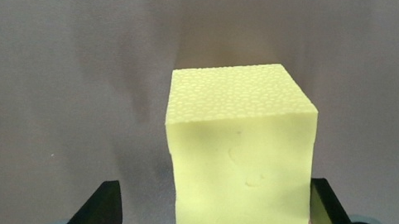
| required gripper move to reach the yellow block located at [239, 151] | Right: 1.1 centimetres, then up: 3.2 centimetres, then back: 3.6 centimetres. |
